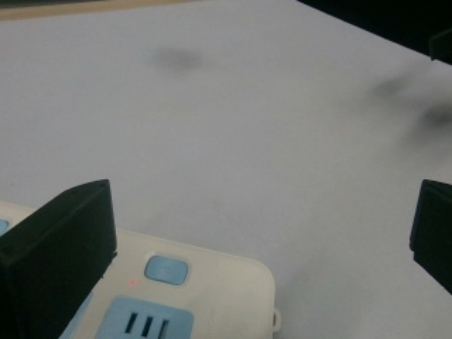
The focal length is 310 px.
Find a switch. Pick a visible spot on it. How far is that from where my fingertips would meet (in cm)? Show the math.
Where the fingertips would meet: pixel (260, 190), depth ≈ 11.4 cm
Switch: pixel (165, 270), depth ≈ 14.0 cm
Ahead = object depth - fingertip depth = 14.0 - 11.4 = 2.6 cm
Right of the fingertips ≈ -4.1 cm
Down from the fingertips ≈ 3.9 cm
Straight-line distance = √(ahead² + right² + down²) = √(2.6² + (-4.1)² + 3.9²) = 6.2 cm
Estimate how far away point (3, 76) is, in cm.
27.1
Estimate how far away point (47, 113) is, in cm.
24.6
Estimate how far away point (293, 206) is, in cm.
21.9
